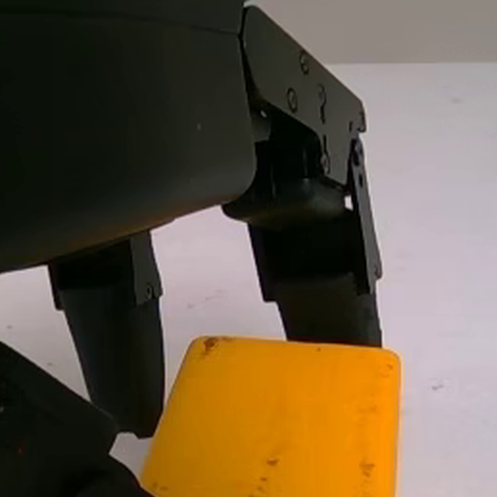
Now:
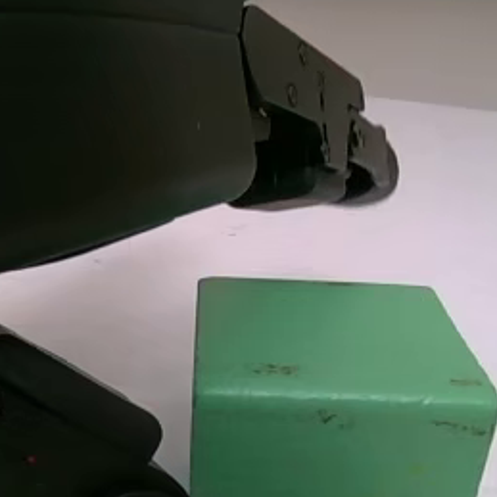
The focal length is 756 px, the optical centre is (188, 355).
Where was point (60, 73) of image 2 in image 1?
on the gripper
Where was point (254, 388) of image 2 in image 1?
moved
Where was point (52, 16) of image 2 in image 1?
on the gripper
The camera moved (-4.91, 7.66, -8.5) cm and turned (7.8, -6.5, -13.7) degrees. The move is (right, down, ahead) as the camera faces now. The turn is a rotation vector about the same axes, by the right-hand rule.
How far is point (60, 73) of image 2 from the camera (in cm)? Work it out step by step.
Same point in image 1: it moves with the camera, so can't triangulate
Estimated depth ≈ 6.2 cm
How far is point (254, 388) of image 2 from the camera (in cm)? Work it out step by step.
Same point in image 1: it moved, so can't triangulate
Estimated depth ≈ 11.3 cm
